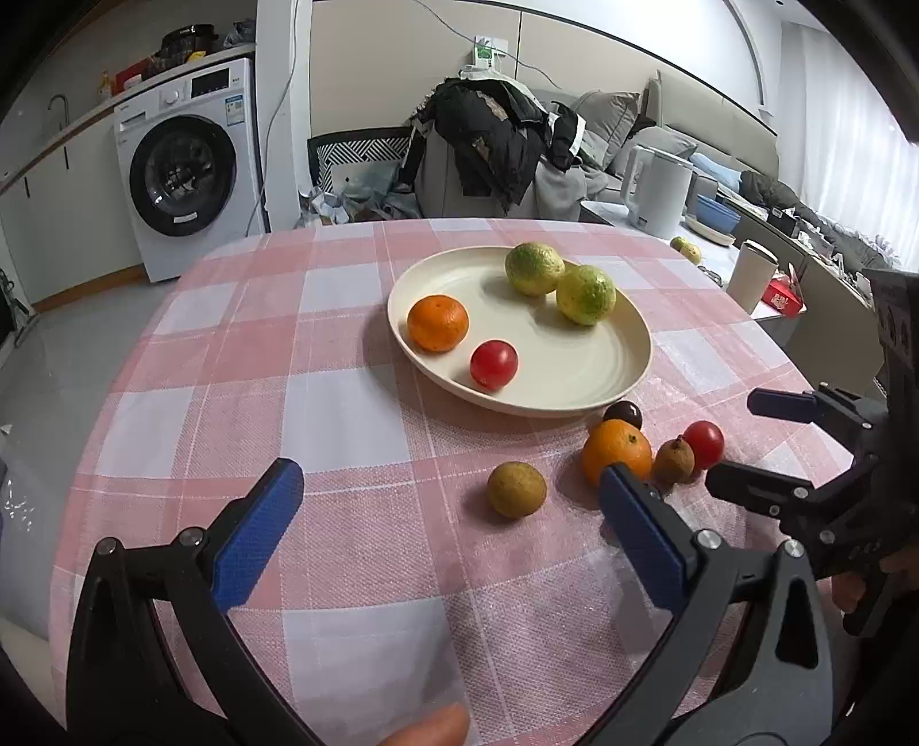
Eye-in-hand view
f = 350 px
[request] Am I right that the small tan fruit is wider than 0.8 inches?
[reply] Yep.
[request] What's the range from the camera to the small tan fruit (inches)? Digits only.
[reply] 6.6
